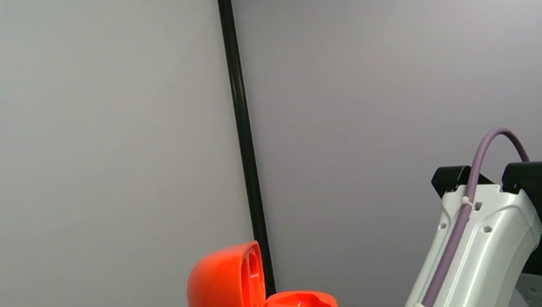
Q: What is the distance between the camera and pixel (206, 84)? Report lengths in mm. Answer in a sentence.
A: From the viewpoint of this photo, pixel (206, 84) is 1043 mm away.
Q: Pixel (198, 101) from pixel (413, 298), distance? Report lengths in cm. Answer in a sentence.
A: In the real scene, pixel (198, 101) and pixel (413, 298) are separated by 84.9 cm, point to point.
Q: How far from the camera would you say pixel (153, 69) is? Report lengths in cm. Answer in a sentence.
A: The depth of pixel (153, 69) is 91.1 cm.
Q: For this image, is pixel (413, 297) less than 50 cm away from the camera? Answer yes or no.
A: Yes
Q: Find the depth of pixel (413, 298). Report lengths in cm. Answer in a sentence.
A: Pixel (413, 298) appears at a camera distance of 25.4 cm.
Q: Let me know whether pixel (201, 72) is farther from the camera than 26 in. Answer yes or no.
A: Yes
